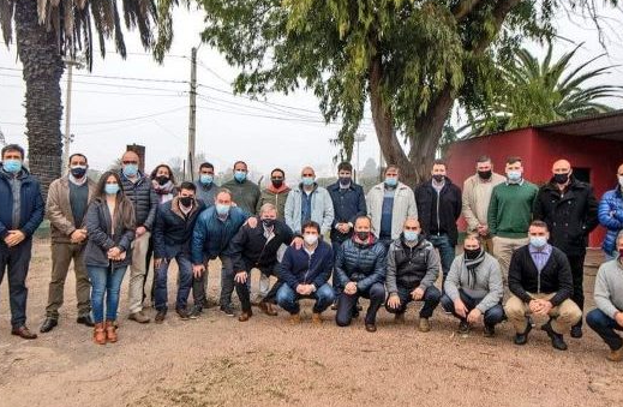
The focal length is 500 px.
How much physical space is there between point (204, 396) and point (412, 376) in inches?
64.3

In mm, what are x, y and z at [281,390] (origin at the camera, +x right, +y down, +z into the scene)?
(-222, 1391, 3696)

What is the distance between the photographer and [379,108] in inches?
394

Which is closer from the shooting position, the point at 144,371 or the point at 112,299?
the point at 144,371

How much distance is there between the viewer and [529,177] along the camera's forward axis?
1196cm

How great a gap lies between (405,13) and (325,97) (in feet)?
9.44

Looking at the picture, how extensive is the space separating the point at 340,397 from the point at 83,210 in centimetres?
340

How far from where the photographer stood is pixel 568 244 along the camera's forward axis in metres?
5.24

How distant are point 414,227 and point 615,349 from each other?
220cm

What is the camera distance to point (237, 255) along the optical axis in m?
5.98

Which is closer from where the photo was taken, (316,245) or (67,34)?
(316,245)

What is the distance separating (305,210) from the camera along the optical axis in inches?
251

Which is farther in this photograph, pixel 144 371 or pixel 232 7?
pixel 232 7

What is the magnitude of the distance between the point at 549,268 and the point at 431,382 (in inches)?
75.3

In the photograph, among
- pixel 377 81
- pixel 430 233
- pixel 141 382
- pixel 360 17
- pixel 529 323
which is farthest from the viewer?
pixel 377 81

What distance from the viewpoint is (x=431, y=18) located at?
28.0 feet

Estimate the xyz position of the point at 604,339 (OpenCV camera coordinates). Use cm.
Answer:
(264, 122, 443)

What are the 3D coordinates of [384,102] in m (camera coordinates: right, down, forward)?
(1.41, -1.95, 9.55)

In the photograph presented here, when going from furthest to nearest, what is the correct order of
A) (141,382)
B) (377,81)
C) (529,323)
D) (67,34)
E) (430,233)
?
1. (67,34)
2. (377,81)
3. (430,233)
4. (529,323)
5. (141,382)

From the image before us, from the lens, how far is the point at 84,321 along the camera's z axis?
5403mm

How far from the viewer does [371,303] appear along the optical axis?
5447mm

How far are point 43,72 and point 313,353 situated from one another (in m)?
10.7

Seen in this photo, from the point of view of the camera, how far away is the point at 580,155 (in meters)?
12.6
